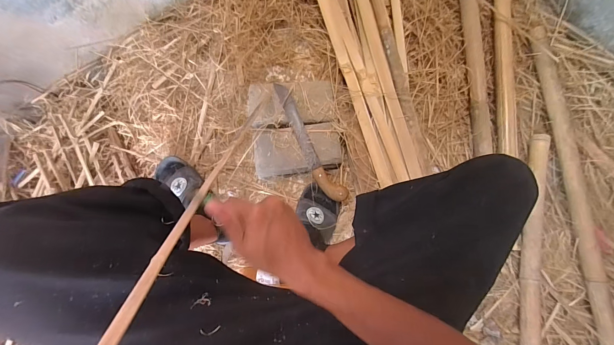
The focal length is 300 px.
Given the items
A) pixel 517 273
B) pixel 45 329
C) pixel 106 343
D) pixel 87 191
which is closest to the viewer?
pixel 106 343

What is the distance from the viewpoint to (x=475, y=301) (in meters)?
0.430

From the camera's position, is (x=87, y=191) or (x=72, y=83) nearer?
(x=87, y=191)

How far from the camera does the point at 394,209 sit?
0.516 m

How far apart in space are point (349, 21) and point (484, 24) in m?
0.383

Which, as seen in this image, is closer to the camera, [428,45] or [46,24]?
[46,24]

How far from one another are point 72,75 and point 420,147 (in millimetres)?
890

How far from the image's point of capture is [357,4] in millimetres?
762

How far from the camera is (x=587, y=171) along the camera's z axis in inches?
29.74

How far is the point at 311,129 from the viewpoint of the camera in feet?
2.388

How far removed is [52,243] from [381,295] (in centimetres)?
33.2

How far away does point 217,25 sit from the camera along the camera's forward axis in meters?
0.778

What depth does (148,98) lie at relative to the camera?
0.766 meters

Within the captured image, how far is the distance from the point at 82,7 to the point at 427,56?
0.812 m

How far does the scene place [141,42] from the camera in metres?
0.764

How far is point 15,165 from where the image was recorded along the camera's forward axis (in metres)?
0.754

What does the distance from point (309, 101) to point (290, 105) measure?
48mm

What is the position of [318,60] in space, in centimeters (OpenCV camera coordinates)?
(3.0, -30.4, 81.1)

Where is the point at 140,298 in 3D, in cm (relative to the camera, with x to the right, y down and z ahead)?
(-11.6, 8.8, 20.9)

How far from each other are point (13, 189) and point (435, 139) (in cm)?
107.7

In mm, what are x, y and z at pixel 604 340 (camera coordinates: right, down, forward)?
(671, 379, 675)

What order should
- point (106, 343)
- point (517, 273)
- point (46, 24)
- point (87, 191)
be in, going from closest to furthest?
point (106, 343) → point (87, 191) → point (46, 24) → point (517, 273)

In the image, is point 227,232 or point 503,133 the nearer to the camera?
point 227,232
